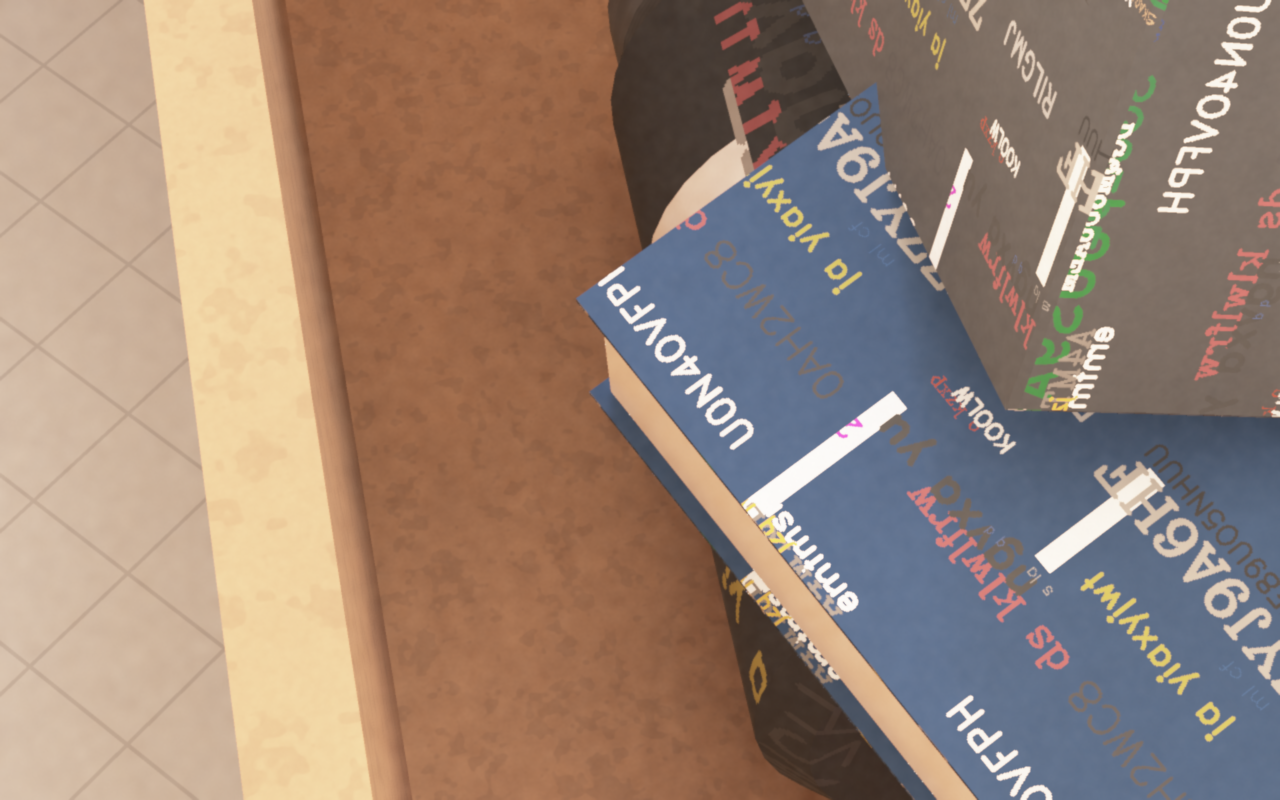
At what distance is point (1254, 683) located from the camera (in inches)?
11.99

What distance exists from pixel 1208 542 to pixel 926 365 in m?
0.03

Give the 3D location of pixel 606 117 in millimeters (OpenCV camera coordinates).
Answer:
(-5, -46, 491)

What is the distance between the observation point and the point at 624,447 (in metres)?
0.46

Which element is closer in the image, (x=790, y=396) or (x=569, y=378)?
(x=790, y=396)

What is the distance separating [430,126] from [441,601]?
0.292ft

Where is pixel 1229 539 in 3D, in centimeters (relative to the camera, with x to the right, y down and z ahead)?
(6.0, 1.4, 30.9)

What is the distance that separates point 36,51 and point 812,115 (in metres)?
0.16

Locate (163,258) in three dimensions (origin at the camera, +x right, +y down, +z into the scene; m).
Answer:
(-0.076, -0.023, 0.481)

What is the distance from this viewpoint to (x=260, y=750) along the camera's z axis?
0.24 m

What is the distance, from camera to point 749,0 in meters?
0.42

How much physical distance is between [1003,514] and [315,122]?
21.1cm

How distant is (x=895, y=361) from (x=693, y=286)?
0.075 ft

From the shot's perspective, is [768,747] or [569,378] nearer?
[768,747]

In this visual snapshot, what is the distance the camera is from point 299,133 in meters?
0.42

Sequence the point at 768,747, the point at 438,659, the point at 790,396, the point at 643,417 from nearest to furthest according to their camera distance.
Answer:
the point at 790,396 → the point at 643,417 → the point at 768,747 → the point at 438,659

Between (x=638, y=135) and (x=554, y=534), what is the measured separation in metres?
0.06

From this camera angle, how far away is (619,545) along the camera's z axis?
44.7 centimetres

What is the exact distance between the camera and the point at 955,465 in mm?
312

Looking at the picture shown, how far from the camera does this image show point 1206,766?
0.30 metres

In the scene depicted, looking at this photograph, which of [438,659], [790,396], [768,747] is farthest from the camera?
[438,659]

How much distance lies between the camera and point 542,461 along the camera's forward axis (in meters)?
0.46
